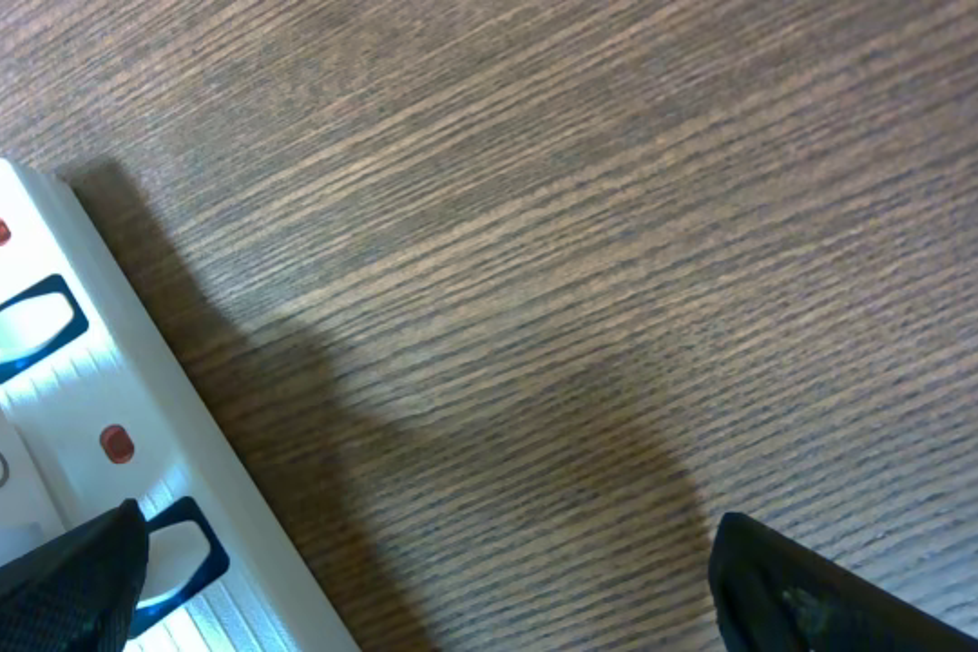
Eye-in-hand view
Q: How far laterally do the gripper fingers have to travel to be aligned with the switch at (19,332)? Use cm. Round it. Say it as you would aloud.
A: left by eight centimetres
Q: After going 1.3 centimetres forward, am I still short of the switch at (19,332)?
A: yes
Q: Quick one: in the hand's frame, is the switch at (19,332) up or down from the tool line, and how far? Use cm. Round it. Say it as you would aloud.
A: up by two centimetres
